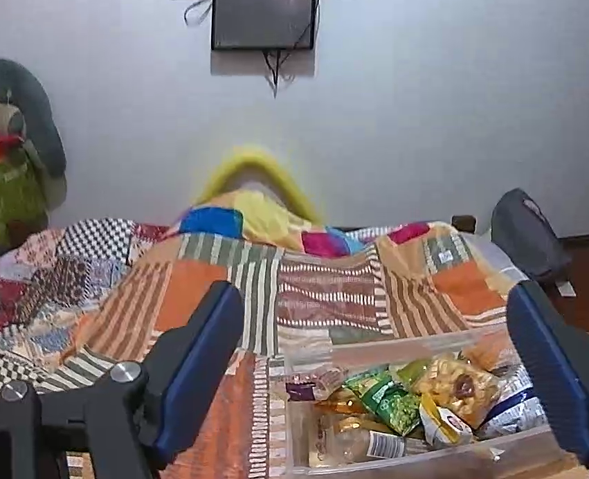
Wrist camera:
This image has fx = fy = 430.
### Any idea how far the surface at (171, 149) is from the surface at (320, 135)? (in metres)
Estimated: 0.62m.

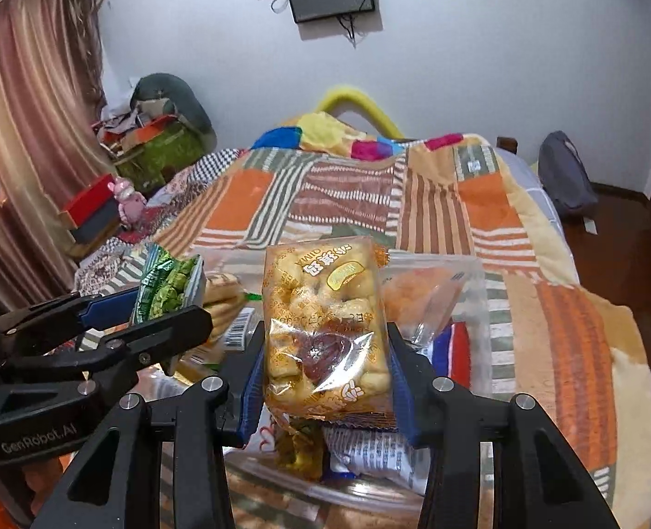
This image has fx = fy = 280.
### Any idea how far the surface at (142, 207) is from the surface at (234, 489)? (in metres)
Estimated: 1.14m.

